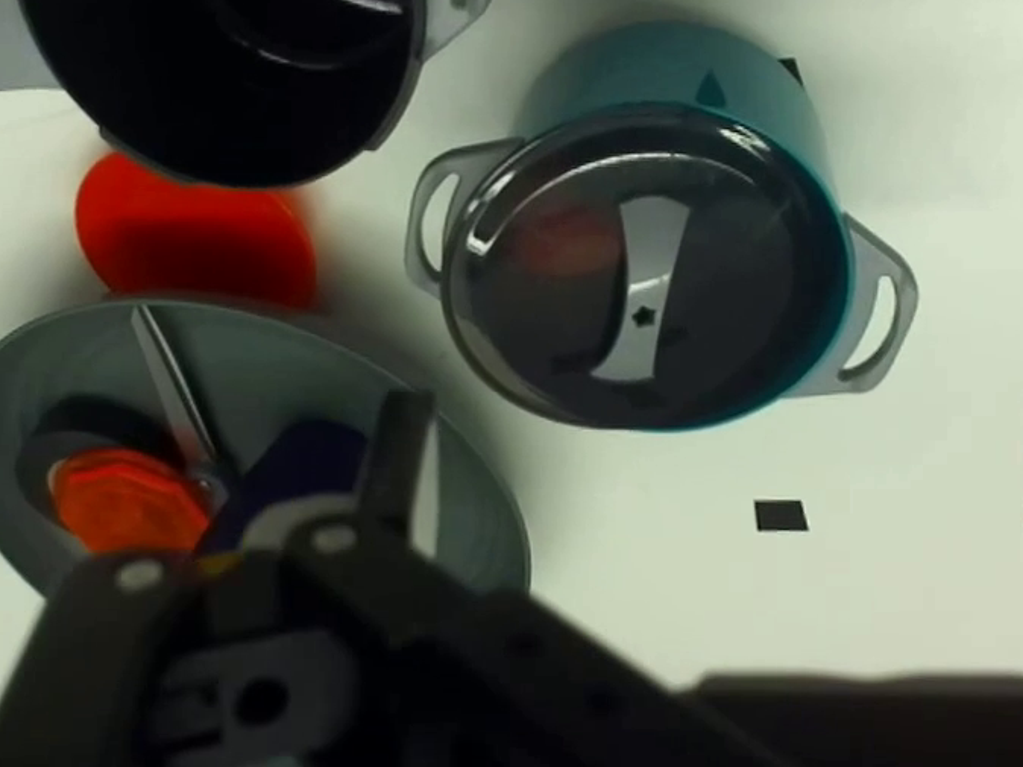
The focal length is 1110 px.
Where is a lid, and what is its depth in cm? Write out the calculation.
Pixel: (648, 249)
Edges: (445, 267), (847, 267)
Span in the image = 847 − 445 = 402 px
Physical span ≈ 11.4 cm
Depth = focal length × physical span / span in the image = 1110 × 11.4 / 402 = 31.5 cm
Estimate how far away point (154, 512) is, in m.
0.464
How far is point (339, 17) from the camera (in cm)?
36.7
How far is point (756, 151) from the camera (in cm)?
29.5
